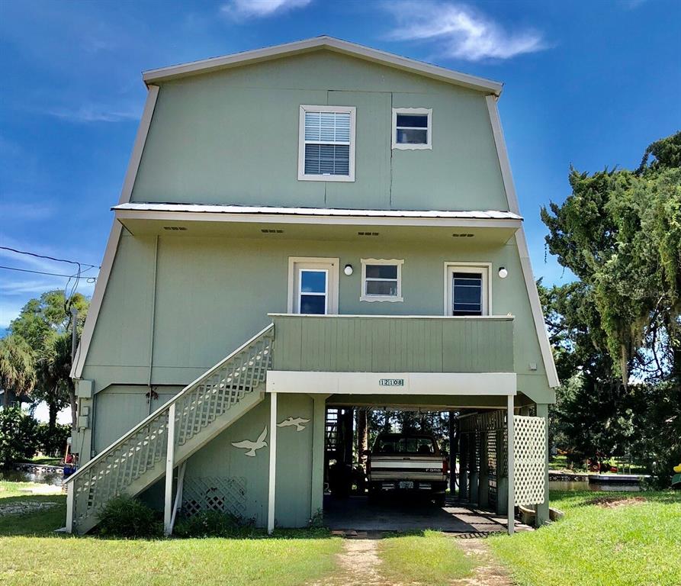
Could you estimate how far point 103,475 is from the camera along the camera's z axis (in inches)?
554

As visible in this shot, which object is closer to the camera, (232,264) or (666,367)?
(232,264)

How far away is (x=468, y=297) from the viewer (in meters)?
16.7

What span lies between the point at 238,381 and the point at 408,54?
27.2ft

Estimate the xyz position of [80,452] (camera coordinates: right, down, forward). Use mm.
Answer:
(-5432, 3337, 15844)

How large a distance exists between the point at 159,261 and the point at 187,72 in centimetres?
421

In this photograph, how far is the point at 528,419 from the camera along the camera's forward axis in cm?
1551

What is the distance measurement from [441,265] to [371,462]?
5492 millimetres

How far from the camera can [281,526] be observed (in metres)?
15.4

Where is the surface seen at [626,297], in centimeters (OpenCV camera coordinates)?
(815, 12, 2162)

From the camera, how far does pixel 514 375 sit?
1499 centimetres

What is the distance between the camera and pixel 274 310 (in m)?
16.3

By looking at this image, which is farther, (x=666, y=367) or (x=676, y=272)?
(x=666, y=367)

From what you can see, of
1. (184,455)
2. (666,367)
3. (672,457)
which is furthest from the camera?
(666,367)

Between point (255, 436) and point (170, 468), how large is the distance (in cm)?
229

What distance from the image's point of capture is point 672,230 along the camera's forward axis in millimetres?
18688

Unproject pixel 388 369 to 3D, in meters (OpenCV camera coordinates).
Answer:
(0.94, 1.51, 14.91)

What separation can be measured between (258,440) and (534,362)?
240 inches

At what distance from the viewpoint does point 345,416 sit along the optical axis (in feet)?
80.7

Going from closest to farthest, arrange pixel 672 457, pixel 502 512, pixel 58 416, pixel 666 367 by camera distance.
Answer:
pixel 502 512
pixel 672 457
pixel 666 367
pixel 58 416

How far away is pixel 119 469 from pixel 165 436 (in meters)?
1.02

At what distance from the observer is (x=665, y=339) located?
2419 cm
